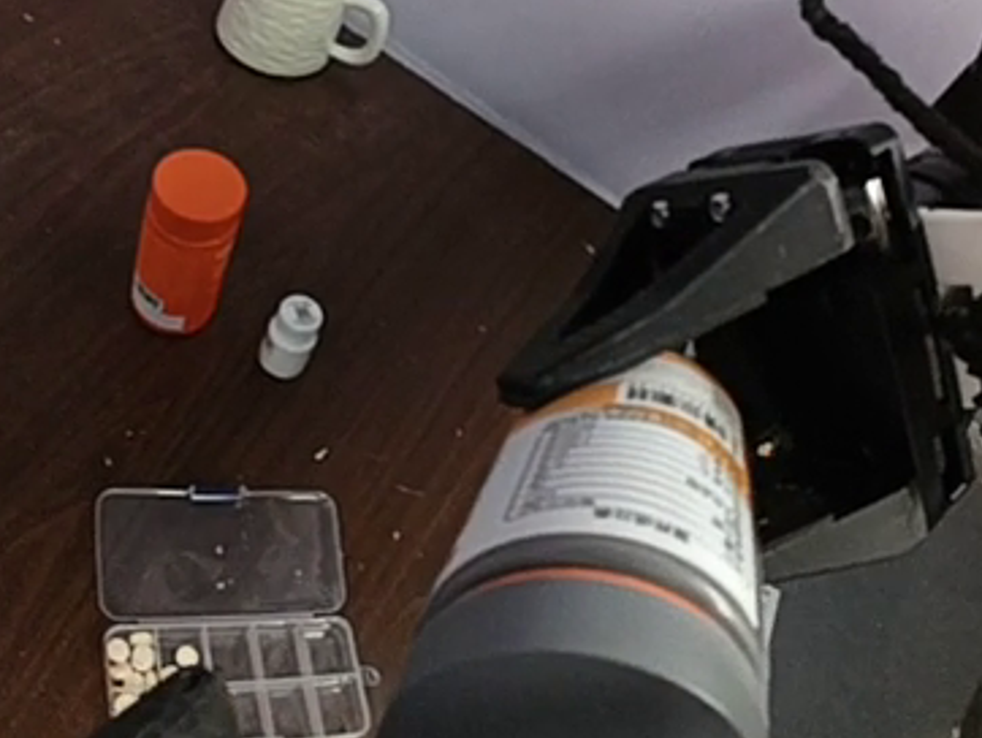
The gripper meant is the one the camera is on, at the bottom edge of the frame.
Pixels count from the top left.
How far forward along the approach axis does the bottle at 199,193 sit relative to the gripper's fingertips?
Approximately 35.6 cm.
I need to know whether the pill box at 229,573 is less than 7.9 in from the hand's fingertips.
no
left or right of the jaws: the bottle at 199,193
I'd say left.
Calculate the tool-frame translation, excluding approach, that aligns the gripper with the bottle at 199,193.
Go 21.1 cm left and 6.6 cm down.
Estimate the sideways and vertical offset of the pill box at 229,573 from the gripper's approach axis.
Move 19.5 cm left and 24.1 cm down.
